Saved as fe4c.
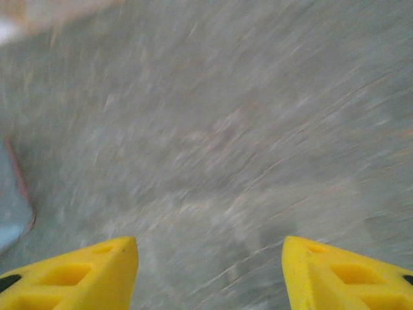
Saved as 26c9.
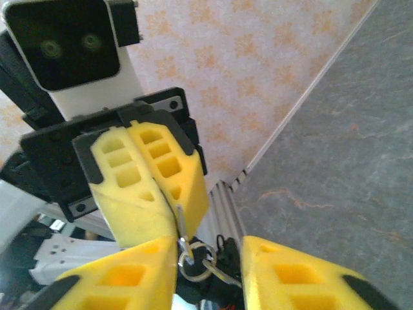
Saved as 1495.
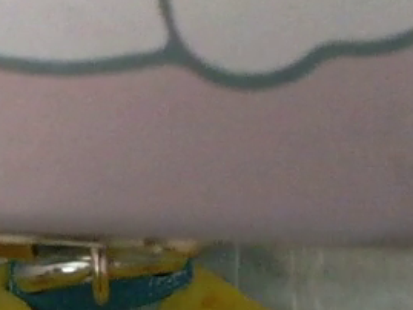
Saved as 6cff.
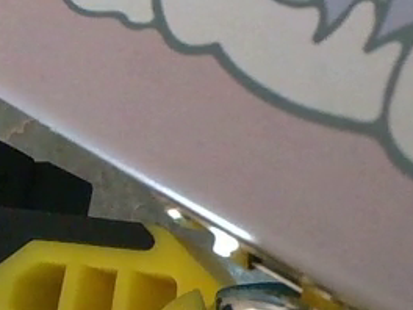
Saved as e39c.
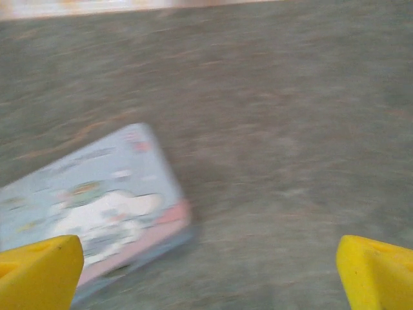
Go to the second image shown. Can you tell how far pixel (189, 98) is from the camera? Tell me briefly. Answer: Depth: 61.9 centimetres.
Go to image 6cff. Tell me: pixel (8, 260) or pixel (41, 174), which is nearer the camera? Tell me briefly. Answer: Pixel (8, 260).
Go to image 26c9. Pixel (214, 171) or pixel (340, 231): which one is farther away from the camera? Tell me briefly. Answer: Pixel (214, 171), by depth.
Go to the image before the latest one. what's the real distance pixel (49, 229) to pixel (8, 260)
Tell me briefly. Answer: Estimated: 1.0 centimetres.
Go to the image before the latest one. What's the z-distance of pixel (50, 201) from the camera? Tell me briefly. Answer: Around 19.0 centimetres.
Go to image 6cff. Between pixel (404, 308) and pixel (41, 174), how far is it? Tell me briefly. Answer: roughly 14.8 centimetres
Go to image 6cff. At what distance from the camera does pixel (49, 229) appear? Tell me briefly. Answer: Its depth is about 14.2 centimetres.
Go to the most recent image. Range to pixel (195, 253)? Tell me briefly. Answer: 28.4 centimetres.
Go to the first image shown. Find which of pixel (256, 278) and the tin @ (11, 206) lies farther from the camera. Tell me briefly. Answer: My answer is the tin @ (11, 206).
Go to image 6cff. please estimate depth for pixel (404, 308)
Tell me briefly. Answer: Close to 5.8 centimetres.
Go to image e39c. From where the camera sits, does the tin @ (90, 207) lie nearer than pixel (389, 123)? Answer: yep
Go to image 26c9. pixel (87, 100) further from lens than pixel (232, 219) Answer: nope
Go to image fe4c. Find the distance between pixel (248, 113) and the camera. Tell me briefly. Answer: 23.4 centimetres, roughly.
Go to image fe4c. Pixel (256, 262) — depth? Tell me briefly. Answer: I'd estimate 19.3 centimetres.
